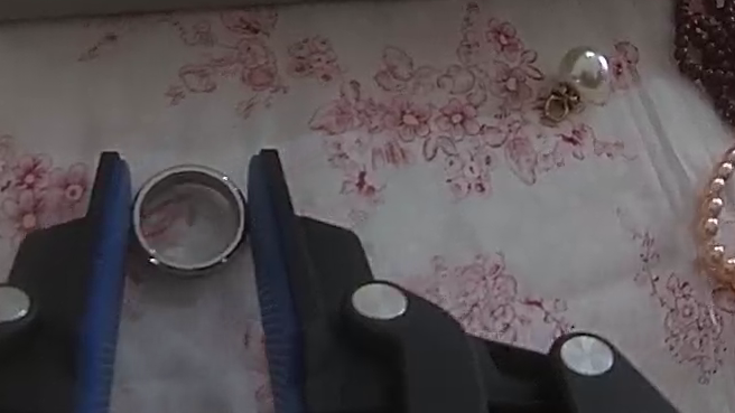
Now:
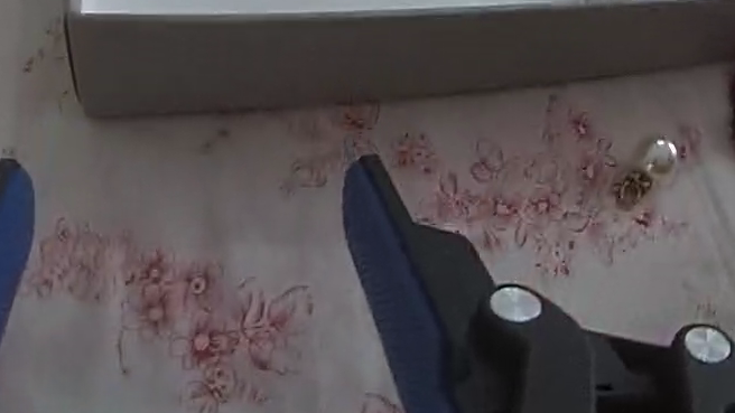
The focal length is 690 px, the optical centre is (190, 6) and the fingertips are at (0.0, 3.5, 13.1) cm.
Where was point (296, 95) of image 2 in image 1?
[189, 1]
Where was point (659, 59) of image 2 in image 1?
out of view
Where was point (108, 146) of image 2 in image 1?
out of view
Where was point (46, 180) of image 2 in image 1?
out of view
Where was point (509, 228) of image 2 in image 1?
[417, 140]
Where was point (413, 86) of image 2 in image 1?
out of view
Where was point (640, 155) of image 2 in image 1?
[567, 67]
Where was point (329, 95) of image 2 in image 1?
[224, 0]
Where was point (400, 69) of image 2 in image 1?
out of view
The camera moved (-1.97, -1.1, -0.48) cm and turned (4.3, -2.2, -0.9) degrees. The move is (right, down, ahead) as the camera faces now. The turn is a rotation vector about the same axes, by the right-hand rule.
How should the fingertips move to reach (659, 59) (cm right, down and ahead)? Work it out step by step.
Same point in image 1: out of view, so can't triangulate
Depth ≈ 16.1 cm
Right of the camera ≈ 13.2 cm
Down from the camera ≈ 1.5 cm
Offset = (right, down, depth) - fingertips = (13.2, 1.5, 16.1) - (0.0, 3.5, 13.1) = (13.2, -2.0, 3.0) cm
Between the fingers? no
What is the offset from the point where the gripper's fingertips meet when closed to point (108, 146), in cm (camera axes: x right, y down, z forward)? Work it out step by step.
Same point in image 1: out of view, so can't triangulate
Depth ≈ 15.4 cm
Right of the camera = (x - centre x) × depth / focal length = (108 - 190) × 15.4 / 690 = -1.8 cm
Down from the camera = (y - centre y) × depth / focal length = (146 - 6) × 15.4 / 690 = 3.1 cm
Offset = (right, down, depth) - fingertips = (-1.8, 3.1, 15.4) - (0.0, 3.5, 13.1) = (-1.8, -0.4, 2.3) cm
Between the fingers? no
